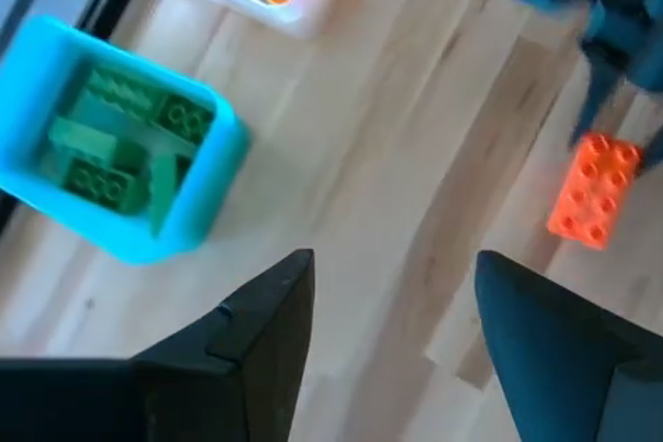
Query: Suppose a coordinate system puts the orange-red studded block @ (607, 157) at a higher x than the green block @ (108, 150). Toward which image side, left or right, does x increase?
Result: right
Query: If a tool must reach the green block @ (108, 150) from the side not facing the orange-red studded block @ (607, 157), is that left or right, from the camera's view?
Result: left
